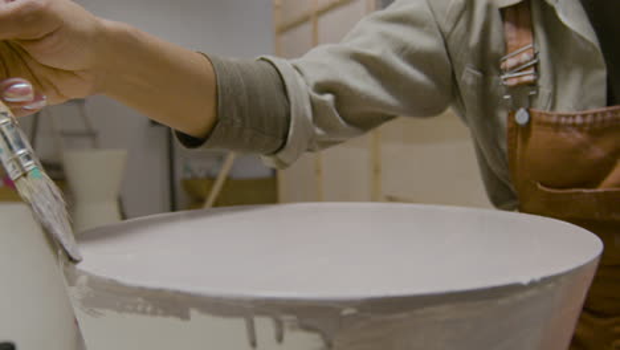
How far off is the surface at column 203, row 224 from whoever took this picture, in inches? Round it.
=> Close to 23 inches.
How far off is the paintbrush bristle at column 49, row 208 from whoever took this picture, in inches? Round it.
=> Close to 17 inches.
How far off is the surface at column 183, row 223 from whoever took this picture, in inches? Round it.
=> Close to 22 inches.
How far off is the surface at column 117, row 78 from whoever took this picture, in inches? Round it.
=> Close to 24 inches.
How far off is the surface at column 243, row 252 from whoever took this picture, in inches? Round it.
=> Close to 23 inches.
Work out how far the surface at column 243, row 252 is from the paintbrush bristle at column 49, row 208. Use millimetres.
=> They're about 189 millimetres apart.
